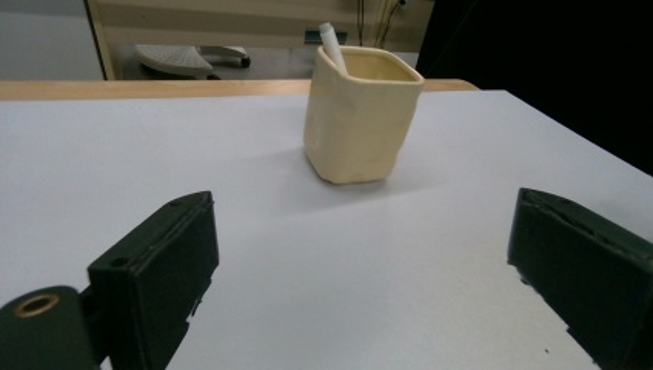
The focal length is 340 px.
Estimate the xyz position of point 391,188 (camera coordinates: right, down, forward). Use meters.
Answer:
(0.066, 0.004, 0.341)

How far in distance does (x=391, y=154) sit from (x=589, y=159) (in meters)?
0.356

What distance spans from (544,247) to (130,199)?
11.14 inches

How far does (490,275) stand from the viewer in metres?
0.273

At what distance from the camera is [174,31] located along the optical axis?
1.296 m

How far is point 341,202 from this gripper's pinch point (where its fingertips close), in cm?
19.8

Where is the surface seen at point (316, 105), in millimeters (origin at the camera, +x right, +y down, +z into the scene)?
(-10, -72, 303)

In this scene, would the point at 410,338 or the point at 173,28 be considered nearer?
the point at 410,338

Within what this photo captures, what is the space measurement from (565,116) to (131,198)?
153.4 centimetres

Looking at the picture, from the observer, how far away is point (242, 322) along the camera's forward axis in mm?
208

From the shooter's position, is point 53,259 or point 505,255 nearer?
point 53,259

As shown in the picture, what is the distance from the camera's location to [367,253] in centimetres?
26.9

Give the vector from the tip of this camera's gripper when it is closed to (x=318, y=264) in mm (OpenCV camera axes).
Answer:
(-16, 52, 139)

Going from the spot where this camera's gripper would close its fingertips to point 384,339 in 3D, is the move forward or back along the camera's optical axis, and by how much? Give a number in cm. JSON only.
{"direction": "forward", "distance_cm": 10.1}

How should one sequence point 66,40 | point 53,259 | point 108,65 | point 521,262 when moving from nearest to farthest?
point 521,262 → point 53,259 → point 66,40 → point 108,65

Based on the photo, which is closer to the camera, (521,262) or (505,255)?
(521,262)

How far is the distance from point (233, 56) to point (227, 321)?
6.847 feet

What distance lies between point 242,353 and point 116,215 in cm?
14.8

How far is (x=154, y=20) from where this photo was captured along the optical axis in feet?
4.075

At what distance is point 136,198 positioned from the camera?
272mm

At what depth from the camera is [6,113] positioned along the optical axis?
325 mm

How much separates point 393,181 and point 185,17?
1287 mm

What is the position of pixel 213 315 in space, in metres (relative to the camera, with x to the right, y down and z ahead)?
(-0.071, 0.081, 0.208)

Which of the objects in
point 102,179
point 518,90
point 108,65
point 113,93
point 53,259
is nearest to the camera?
point 53,259

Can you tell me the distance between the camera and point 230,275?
0.232m

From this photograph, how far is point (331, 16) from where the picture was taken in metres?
1.518

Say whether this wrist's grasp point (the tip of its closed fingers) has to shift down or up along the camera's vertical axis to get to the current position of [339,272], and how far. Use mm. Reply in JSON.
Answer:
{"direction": "down", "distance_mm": 58}
